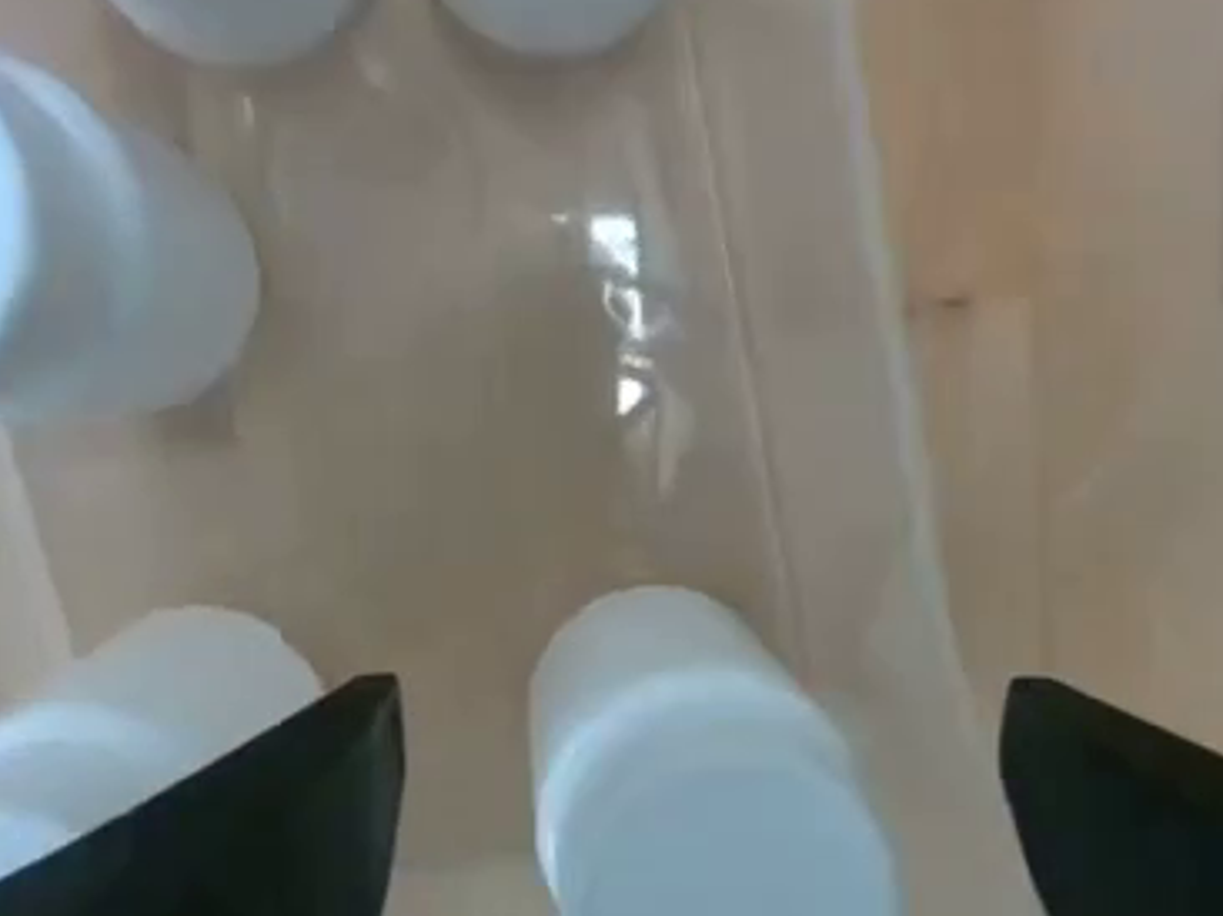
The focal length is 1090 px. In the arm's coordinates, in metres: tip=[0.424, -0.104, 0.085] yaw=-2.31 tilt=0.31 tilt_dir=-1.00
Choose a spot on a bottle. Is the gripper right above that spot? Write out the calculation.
Bottle: pixel (710, 837)
Spot straight below the gripper: (694, 703)
Offset right in the picture ≈ 0.001 m
Offset up in the picture ≈ -0.013 m
Picture right, in the arm's axes = (cos(yaw), sin(yaw)) = (cos(-2.31), sin(-2.31)) = (-0.674, -0.739)
Picture up, in the arm's axes = (-sin(yaw), cos(yaw)) = (0.739, -0.674)
Move = offset right · picture right + offset up · picture up = 0.001 · (-0.674, -0.739) + (-0.013) · (0.739, -0.674) = (-0.010, 0.008) m
Goal = tip + move = (0.424, -0.104) + (-0.010, 0.008) = (0.414, -0.096) m
Length of the move = √((-0.010)² + 0.008²) = 0.013 m
Lined up (within 0.02 m)? 0.013 < 0.02, so yes
